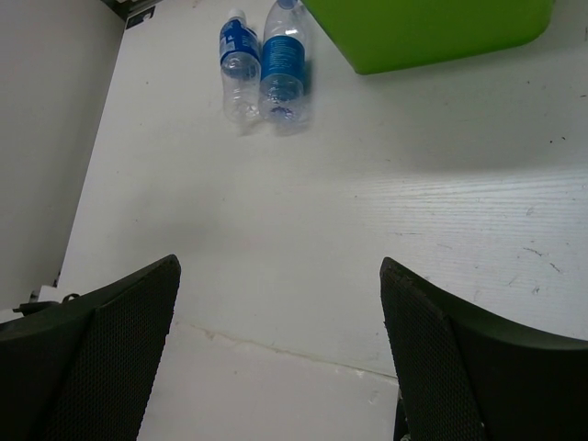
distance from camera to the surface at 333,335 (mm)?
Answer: 423 mm
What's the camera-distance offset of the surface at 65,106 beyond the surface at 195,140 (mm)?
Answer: 215 mm
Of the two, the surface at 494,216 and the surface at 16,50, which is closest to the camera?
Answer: The surface at 494,216
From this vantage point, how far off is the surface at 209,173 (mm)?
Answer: 603 mm
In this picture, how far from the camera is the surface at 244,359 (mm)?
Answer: 477 mm
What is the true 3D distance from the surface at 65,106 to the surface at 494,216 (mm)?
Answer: 948 mm
